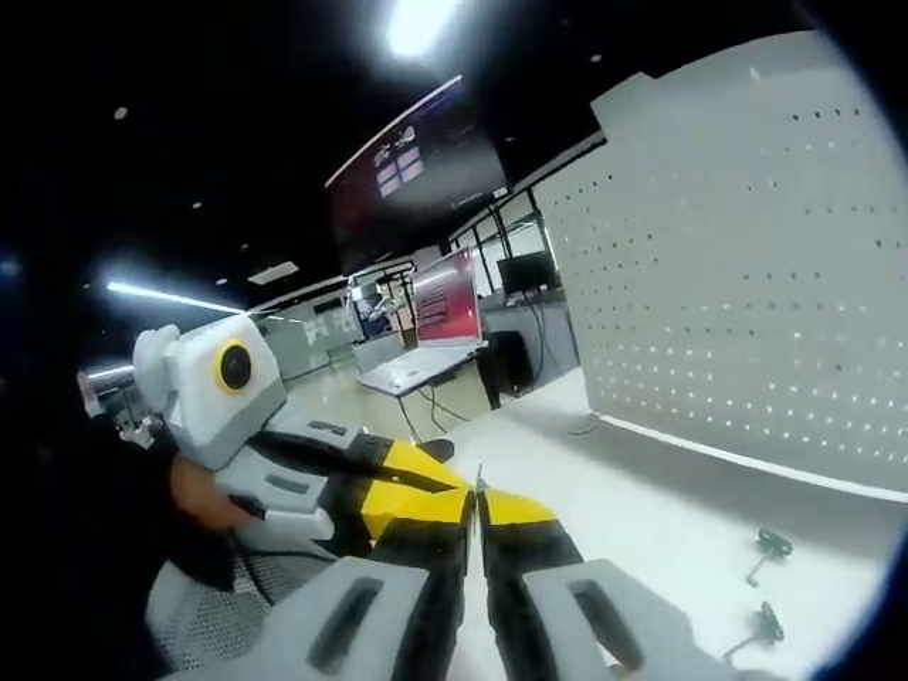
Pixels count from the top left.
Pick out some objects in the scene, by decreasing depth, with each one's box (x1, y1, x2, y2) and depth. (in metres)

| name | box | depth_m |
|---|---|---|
| black computer monitor | [498, 251, 558, 295] | 2.832 |
| silver laptop | [359, 248, 484, 396] | 0.814 |
| large wall-mounted screen | [326, 77, 506, 274] | 0.610 |

